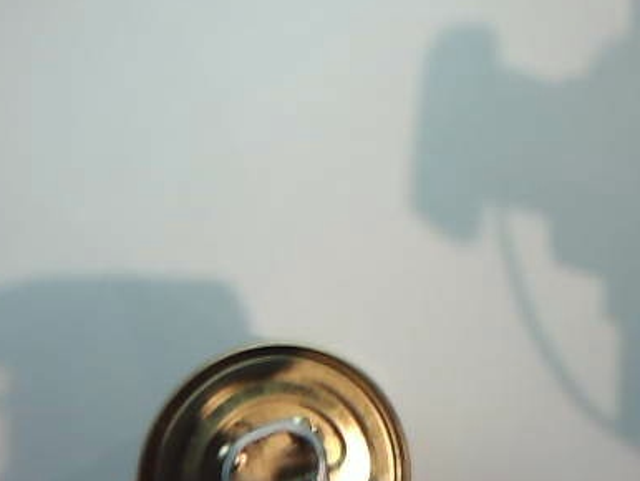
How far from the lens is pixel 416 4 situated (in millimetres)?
303

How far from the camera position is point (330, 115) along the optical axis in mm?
287

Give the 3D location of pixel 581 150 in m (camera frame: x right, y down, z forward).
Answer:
(0.107, -0.037, 0.298)

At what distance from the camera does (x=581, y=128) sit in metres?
0.301

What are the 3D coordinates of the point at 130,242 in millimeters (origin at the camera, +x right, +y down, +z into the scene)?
(-65, 1, 267)

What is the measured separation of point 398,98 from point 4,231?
0.148m

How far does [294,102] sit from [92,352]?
114mm

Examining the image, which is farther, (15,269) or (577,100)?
(577,100)

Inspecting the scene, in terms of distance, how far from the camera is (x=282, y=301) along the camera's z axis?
26.9 centimetres

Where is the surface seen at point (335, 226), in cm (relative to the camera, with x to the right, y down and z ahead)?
(0.6, -0.5, 27.8)

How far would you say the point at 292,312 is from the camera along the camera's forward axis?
26.9 cm

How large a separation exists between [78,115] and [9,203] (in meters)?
0.038

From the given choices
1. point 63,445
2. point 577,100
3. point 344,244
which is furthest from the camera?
point 577,100

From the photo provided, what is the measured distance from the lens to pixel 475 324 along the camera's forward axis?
10.88 inches

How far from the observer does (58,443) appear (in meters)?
0.250

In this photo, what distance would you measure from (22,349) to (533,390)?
17.6 centimetres

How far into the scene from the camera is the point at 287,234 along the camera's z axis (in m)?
0.274

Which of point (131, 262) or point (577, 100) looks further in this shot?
point (577, 100)

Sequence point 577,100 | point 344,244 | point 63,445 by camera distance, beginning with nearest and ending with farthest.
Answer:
point 63,445, point 344,244, point 577,100

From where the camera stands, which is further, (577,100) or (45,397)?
(577,100)

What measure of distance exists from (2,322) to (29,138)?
6.3 centimetres

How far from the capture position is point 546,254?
286 mm

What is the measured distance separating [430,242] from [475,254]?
1.8 centimetres
